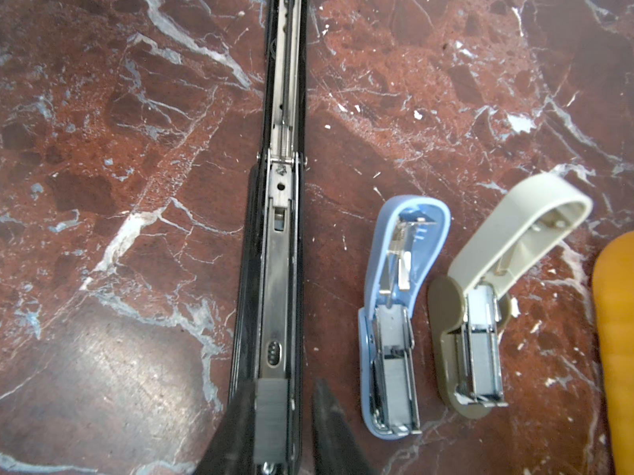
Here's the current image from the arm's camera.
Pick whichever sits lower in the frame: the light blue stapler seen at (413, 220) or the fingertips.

The fingertips.

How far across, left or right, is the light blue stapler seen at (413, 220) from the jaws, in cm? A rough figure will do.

6cm right.

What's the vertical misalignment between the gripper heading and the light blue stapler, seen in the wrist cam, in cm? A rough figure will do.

4cm up.

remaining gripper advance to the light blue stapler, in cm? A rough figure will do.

4cm.

